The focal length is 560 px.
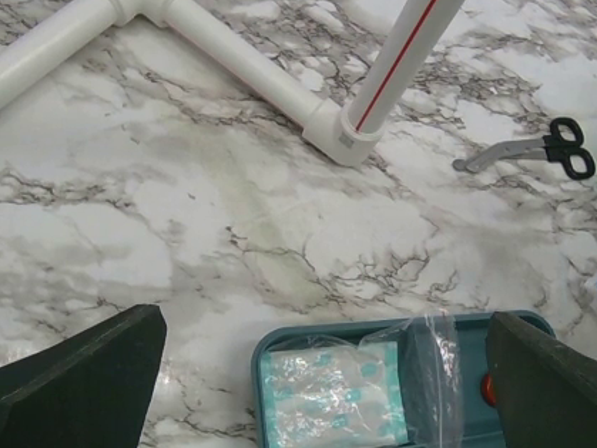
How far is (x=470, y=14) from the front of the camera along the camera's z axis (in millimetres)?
527

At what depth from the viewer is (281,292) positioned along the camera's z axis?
371mm

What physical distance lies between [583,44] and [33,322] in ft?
1.809

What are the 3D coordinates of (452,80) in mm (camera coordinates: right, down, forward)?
(135, -126, 487)

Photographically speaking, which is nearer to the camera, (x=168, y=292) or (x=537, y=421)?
(x=537, y=421)

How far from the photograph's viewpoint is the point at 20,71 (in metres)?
0.363

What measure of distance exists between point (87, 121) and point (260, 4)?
0.173 meters

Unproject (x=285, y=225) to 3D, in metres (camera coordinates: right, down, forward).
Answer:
(-0.008, 0.001, 0.392)

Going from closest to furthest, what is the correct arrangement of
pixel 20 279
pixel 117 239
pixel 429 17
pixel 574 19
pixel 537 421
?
pixel 537 421 → pixel 429 17 → pixel 20 279 → pixel 117 239 → pixel 574 19

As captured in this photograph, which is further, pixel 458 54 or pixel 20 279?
pixel 458 54

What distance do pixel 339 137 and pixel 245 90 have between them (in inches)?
3.47

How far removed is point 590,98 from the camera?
52.5 centimetres

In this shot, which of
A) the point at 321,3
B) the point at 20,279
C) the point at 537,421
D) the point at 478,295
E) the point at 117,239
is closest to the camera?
the point at 537,421

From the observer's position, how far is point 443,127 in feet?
1.519

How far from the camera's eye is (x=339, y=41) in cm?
47.1

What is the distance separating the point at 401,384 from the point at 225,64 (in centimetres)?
25.5

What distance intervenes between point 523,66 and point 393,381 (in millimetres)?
336

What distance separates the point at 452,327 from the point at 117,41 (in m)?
0.309

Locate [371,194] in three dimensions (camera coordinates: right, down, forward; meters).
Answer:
(0.055, -0.022, 0.419)

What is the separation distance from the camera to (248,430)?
1.086ft

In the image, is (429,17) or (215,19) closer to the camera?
(429,17)

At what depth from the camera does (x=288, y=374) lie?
341 mm

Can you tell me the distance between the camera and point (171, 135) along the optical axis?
398mm
